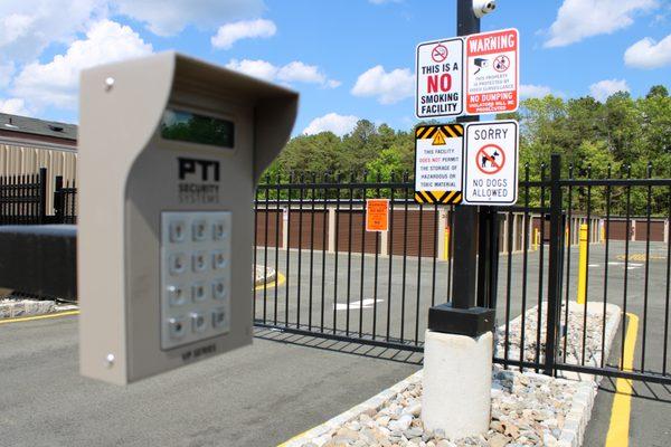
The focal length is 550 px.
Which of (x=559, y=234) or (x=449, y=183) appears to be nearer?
(x=449, y=183)

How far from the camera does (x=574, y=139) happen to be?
7419cm

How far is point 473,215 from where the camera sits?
4352 millimetres

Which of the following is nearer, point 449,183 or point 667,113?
point 449,183

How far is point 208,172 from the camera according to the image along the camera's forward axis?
4.41ft

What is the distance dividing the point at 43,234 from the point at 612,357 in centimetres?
787

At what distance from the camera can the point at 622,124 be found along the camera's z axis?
76875mm

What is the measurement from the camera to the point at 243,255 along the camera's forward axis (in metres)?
1.45

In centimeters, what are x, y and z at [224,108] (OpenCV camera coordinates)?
(-28, -29, 141)

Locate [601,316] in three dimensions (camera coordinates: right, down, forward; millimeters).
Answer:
(4612, 1622, 9562)

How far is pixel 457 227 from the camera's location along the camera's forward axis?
4.40m

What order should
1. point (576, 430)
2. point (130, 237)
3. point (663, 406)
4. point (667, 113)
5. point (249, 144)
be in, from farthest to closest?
point (667, 113), point (663, 406), point (576, 430), point (249, 144), point (130, 237)

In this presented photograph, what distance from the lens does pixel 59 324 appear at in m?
8.21

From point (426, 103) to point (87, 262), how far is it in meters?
3.76

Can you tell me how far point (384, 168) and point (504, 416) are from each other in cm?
7275

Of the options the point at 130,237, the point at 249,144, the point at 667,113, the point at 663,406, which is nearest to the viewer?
the point at 130,237

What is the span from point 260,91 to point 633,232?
200 ft

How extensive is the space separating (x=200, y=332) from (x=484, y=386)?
3.34m

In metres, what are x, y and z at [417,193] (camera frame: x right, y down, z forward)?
(0.70, -0.25, 4.67)

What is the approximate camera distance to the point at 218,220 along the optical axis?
53.4 inches

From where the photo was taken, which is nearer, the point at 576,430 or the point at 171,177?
the point at 171,177

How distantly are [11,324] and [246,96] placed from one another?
819 cm

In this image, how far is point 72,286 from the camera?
49.1 inches
